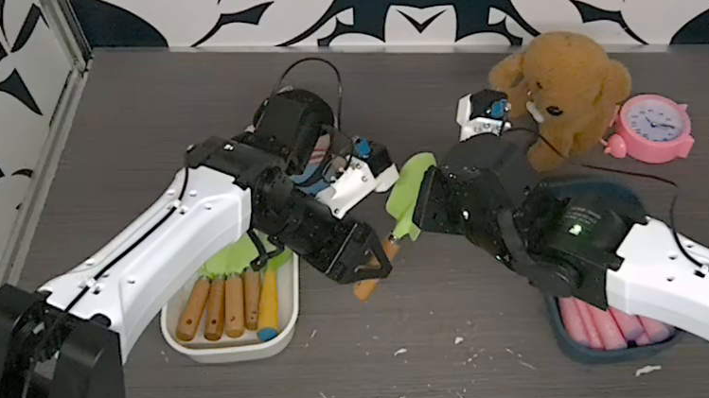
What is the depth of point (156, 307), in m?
0.49
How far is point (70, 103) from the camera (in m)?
1.22
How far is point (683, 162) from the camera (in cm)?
108.8
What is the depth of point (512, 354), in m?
0.91
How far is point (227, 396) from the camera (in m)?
0.88
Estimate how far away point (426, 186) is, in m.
0.69
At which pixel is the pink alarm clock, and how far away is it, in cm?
(647, 128), 110.1 cm
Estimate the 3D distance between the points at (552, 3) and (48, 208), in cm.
84.9
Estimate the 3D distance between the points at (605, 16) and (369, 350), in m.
0.69
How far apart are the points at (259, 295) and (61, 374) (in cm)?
49.0
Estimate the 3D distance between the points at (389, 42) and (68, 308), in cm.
87.3
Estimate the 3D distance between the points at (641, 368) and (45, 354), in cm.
68.9
